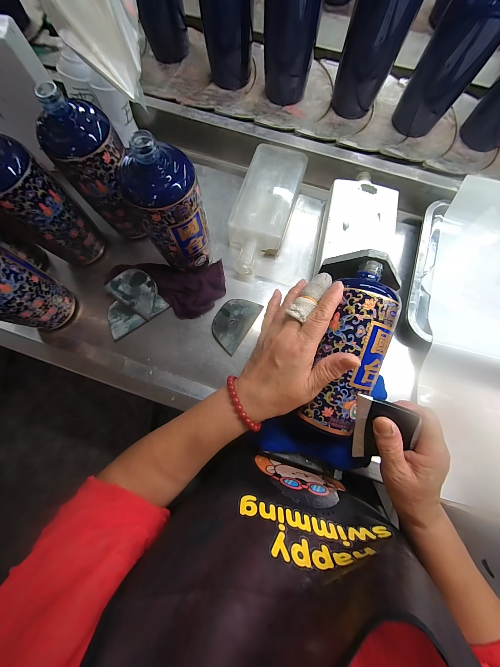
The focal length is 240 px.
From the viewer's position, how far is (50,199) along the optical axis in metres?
0.299

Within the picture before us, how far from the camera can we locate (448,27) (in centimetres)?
32.1

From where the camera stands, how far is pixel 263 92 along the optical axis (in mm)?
457

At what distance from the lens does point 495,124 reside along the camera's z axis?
393 millimetres

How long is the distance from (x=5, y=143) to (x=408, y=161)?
0.566 meters

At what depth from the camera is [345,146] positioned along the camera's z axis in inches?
16.54

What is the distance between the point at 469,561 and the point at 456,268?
0.389 m

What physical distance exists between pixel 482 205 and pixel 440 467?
429 mm

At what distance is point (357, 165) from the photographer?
0.410 meters

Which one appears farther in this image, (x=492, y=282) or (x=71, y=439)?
(x=71, y=439)

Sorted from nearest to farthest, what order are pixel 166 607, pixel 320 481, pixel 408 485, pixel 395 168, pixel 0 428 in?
pixel 166 607 → pixel 408 485 → pixel 320 481 → pixel 395 168 → pixel 0 428

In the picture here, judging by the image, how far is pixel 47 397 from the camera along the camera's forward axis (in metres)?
0.930

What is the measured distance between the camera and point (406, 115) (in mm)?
419

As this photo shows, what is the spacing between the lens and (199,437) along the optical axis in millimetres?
247

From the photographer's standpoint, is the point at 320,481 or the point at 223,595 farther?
the point at 320,481

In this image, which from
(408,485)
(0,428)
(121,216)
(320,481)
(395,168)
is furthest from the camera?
(0,428)

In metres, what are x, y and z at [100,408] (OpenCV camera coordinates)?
(-0.597, 0.298, 0.961)

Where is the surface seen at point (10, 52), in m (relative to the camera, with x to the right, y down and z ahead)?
(-0.300, -0.352, 0.302)

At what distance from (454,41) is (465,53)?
0.075 ft

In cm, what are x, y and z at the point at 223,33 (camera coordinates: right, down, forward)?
(-4.3, -48.5, 39.0)

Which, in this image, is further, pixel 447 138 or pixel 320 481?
pixel 447 138

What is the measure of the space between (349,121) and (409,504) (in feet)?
1.943

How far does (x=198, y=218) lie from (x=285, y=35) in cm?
33.9
